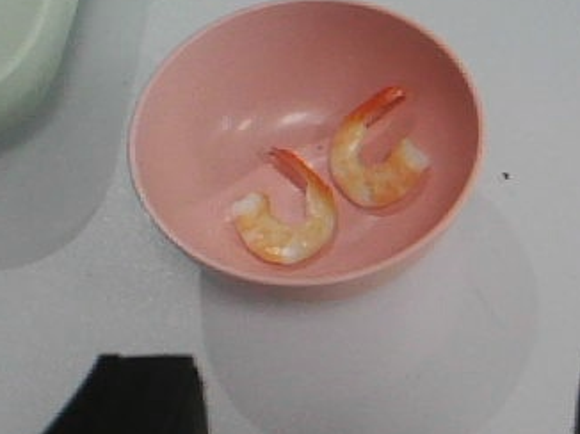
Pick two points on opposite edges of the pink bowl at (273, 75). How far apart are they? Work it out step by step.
Physical span ~ 13.2 cm
Opposite edges: (130, 143), (481, 143)
Span in the image = 481 - 130 = 351 px
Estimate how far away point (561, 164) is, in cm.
39.1
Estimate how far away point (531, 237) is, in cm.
37.1
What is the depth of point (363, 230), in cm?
36.5
